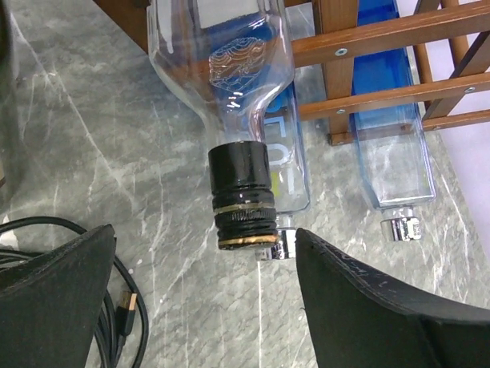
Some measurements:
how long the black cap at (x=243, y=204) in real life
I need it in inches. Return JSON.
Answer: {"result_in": 1.8}
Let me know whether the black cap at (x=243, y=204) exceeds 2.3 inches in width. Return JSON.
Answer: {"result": false}
